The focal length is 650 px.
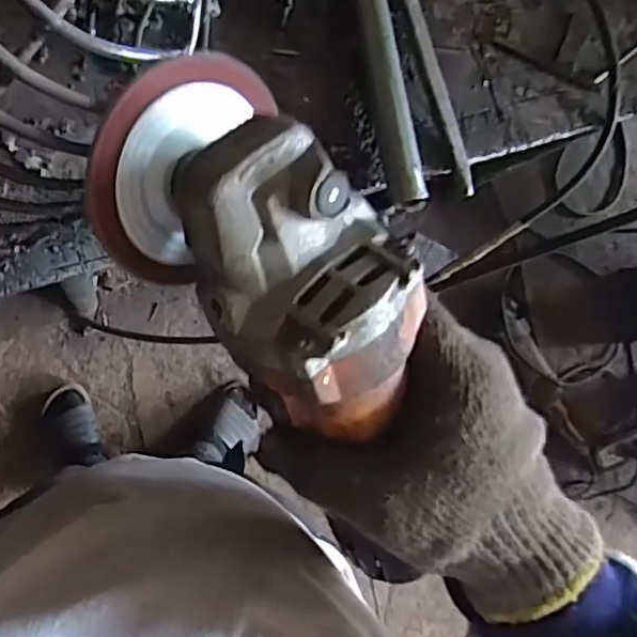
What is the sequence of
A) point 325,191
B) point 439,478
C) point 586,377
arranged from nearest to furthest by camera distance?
point 325,191 < point 439,478 < point 586,377

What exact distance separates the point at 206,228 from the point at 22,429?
1.117m

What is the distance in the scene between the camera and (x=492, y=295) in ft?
4.580

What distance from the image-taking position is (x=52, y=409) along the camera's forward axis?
1.175 metres

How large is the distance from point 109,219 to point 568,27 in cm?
40.2

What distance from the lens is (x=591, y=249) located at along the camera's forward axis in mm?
1579

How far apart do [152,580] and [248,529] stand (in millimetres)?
63

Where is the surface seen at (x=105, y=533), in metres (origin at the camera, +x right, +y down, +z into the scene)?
(-0.104, 0.105, 0.302)

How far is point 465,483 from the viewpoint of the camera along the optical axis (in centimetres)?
26.7

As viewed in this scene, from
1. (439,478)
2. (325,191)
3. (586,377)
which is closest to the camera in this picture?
(325,191)

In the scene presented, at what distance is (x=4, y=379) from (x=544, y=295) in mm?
1125

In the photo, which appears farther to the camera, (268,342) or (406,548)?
(406,548)

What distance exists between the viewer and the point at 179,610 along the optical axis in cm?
27.6

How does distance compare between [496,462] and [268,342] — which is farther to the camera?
[496,462]

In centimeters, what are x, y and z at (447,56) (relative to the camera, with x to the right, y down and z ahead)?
(8.4, -18.3, 47.9)

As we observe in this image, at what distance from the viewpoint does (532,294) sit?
148.7cm

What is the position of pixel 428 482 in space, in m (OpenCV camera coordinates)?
(0.039, 0.063, 0.264)

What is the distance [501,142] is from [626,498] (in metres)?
1.322

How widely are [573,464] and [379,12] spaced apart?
4.159 feet

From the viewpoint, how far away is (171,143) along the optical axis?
252 millimetres

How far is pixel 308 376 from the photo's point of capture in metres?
0.228

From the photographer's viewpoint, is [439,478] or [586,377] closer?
[439,478]

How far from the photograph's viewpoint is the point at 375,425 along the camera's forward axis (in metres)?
0.271
